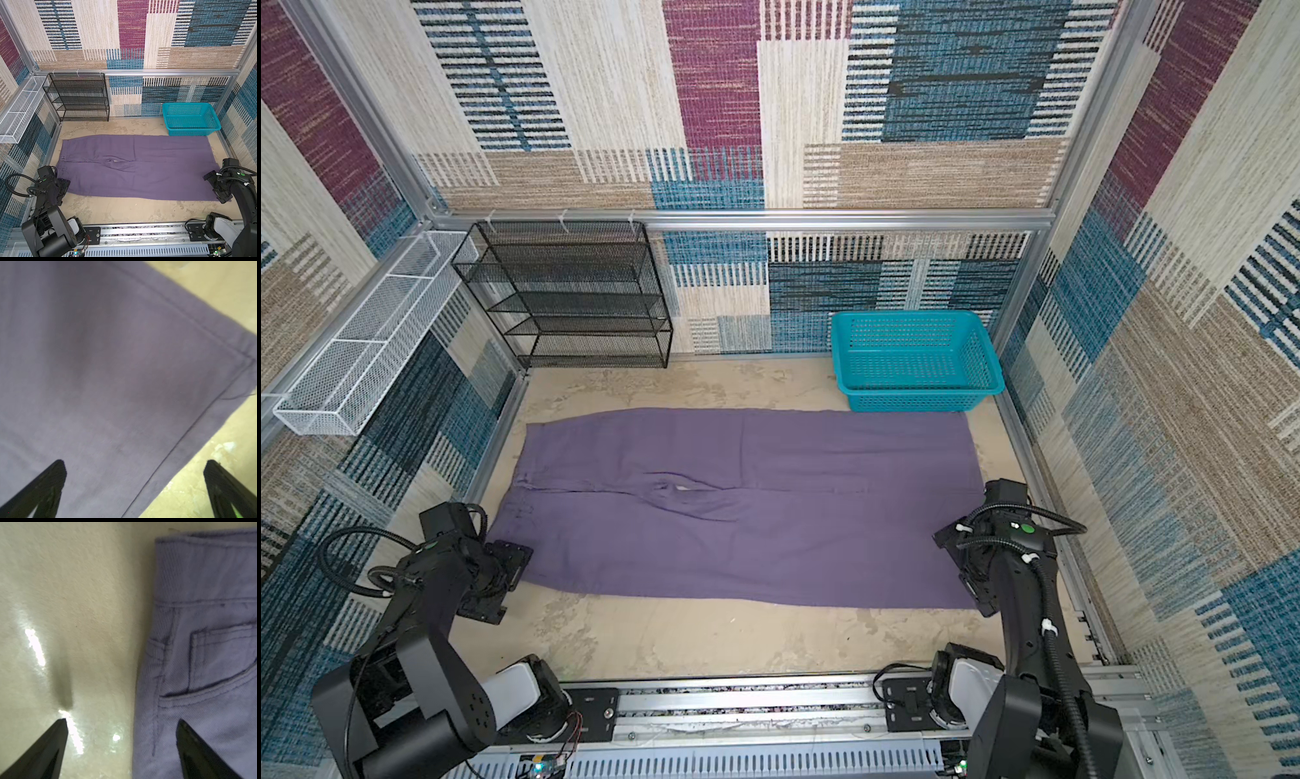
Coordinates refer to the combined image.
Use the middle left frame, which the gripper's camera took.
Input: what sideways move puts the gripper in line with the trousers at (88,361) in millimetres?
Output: left 43 millimetres
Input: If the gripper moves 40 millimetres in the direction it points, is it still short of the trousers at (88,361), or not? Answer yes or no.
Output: yes
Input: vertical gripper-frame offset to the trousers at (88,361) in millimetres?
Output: up 47 millimetres
